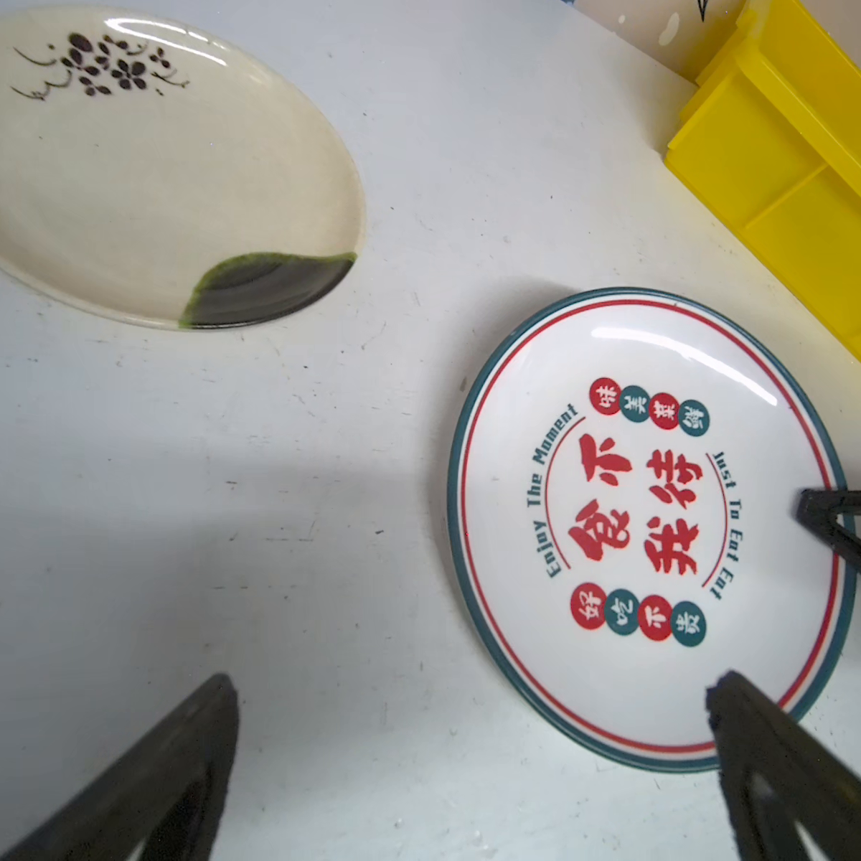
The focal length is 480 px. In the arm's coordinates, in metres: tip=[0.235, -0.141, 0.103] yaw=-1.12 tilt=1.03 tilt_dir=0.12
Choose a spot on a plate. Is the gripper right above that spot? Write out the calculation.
Plate: at (640, 450)
Where the gripper would land: (345, 692)
Offset right in the picture ≈ 0.129 m
Offset up in the picture ≈ 0.100 m
Picture right, in the arm's axes = (cos(yaw), sin(yaw)) = (cos(-1.12), sin(-1.12)) = (0.436, -0.900)
Picture up, in the arm's axes = (-sin(yaw), cos(yaw)) = (0.900, 0.436)
Move = offset right × picture right + offset up × picture up = 0.129 × (0.436, -0.900) + 0.100 × (0.900, 0.436) = (0.146, -0.073) m
Target = tip + move = (0.235, -0.141) + (0.146, -0.073) = (0.381, -0.214) m
Length of the move = √(0.146² + (-0.073)²) = 0.163 m
Lined up (within 0.02 m)? 0.163 ≥ 0.02, so no
